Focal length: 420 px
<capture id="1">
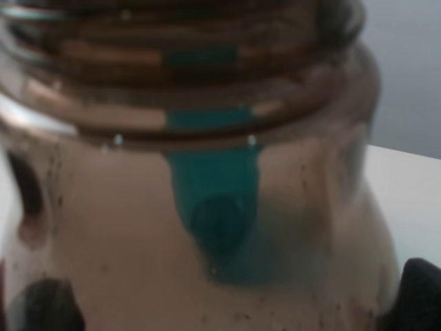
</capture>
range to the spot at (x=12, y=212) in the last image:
0.304 m.
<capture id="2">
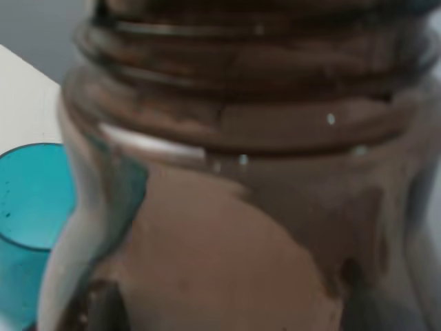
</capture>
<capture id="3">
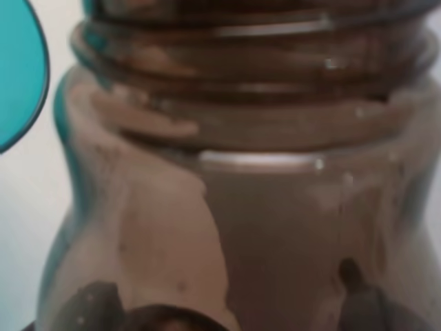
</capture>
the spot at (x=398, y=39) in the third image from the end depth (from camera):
0.449 m.
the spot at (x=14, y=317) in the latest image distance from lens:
0.206 m.
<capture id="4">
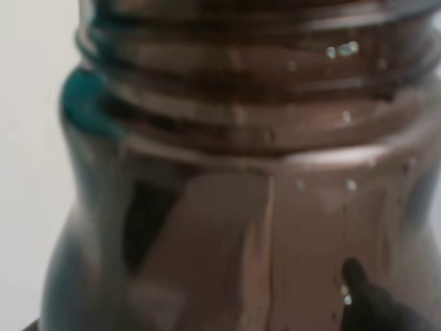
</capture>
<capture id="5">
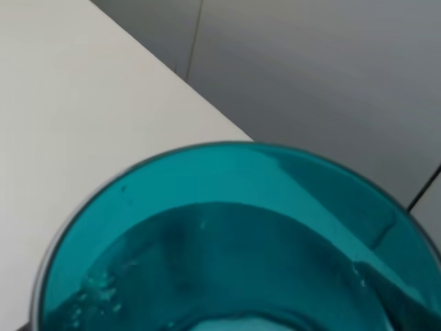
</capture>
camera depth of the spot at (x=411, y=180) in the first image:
0.333 m.
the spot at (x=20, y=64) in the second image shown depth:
0.388 m.
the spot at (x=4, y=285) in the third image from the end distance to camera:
0.205 m.
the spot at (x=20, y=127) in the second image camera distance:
0.344 m.
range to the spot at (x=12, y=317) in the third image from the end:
0.205 m.
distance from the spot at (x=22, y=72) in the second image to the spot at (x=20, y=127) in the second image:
0.069 m.
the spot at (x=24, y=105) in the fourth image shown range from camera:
0.242 m.
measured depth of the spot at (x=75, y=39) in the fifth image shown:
0.498 m.
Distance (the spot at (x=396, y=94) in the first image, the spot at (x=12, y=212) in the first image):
0.411 m.
